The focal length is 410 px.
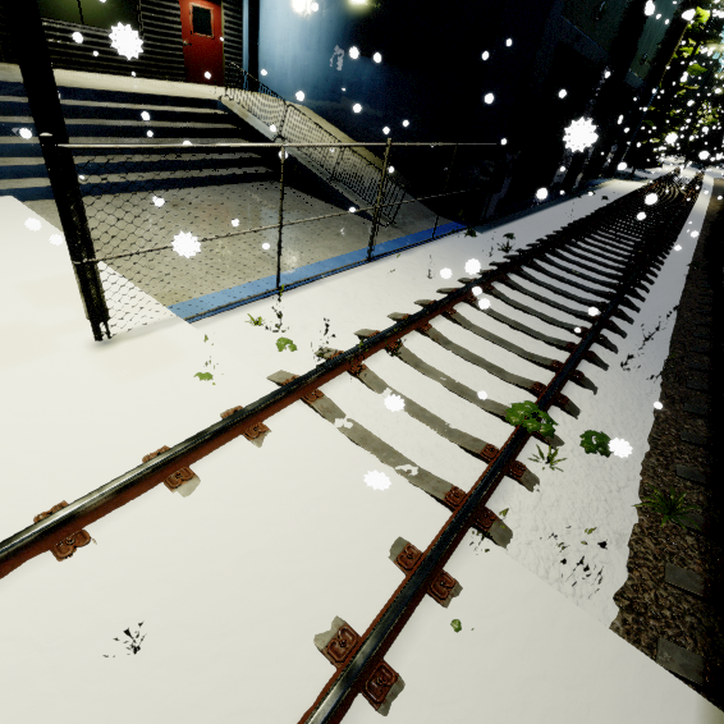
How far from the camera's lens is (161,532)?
304 centimetres

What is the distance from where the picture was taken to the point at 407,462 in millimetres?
3974

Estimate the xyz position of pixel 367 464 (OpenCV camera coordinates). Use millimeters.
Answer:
(61, 953, 3798)

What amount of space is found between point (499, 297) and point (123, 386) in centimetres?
601

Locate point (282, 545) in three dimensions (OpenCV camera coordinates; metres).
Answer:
(-0.59, 1.37, 3.09)

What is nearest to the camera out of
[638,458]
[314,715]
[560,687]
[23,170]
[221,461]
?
[314,715]

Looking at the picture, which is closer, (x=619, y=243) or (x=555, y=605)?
(x=555, y=605)

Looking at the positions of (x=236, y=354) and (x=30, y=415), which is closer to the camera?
(x=30, y=415)

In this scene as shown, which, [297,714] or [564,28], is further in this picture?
[564,28]

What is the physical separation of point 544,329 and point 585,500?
3.54 metres

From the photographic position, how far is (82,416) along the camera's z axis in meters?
3.79

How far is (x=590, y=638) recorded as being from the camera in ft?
9.37

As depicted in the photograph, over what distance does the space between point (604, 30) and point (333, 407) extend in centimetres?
1689

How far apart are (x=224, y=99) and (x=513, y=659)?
47.2 ft

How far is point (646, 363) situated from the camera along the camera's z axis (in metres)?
6.52

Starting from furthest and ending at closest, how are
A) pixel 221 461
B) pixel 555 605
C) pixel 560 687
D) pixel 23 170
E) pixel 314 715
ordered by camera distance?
pixel 23 170 → pixel 221 461 → pixel 555 605 → pixel 560 687 → pixel 314 715

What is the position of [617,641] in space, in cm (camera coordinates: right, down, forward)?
(183, 200, 286)

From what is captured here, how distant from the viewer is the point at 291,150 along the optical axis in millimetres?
11116

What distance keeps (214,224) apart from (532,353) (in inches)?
255

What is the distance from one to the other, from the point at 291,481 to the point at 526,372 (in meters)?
3.66

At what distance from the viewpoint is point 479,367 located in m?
5.51

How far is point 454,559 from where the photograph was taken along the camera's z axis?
320 centimetres

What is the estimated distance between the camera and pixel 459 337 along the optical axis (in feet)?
20.0
